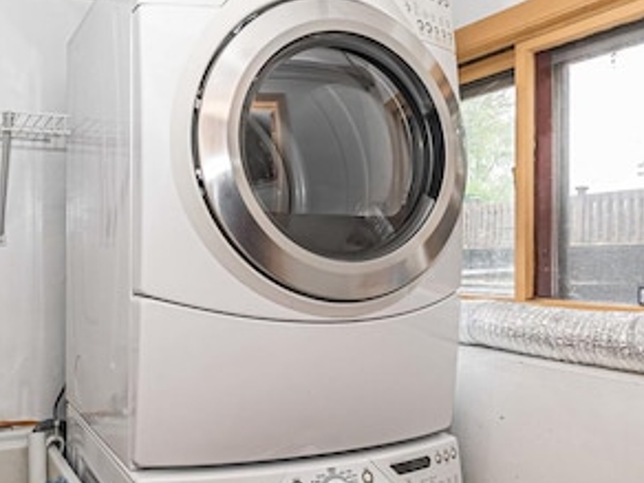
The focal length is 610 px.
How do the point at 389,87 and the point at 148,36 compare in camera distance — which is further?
the point at 389,87

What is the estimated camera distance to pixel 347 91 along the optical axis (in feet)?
4.67

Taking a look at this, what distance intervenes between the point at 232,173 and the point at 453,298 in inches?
25.7

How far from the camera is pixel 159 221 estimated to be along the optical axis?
1143 millimetres

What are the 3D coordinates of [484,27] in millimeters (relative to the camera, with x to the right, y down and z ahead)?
(457, -639, 1986)

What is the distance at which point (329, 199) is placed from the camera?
53.7 inches

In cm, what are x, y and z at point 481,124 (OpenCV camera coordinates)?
(48, -37, 212)

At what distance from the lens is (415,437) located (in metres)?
1.51

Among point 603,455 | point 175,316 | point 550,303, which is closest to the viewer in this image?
point 175,316

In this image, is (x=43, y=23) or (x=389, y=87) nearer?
(x=389, y=87)

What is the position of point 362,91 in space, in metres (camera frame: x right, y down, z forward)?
(0.08, -0.34, 1.44)

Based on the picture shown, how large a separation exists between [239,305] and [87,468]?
0.70 m

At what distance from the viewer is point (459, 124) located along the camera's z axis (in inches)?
58.9

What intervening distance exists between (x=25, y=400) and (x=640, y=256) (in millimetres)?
1853

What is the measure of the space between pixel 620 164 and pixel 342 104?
2.48 feet

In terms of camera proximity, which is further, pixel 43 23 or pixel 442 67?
pixel 43 23

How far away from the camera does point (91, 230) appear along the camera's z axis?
1.45 meters

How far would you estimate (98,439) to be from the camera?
54.9 inches

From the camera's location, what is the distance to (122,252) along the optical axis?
3.99ft

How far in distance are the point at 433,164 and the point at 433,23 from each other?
0.35 meters

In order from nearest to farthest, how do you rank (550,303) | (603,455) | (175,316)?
1. (175,316)
2. (603,455)
3. (550,303)

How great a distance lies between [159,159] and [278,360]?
470 millimetres

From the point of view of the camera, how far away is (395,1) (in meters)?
1.46
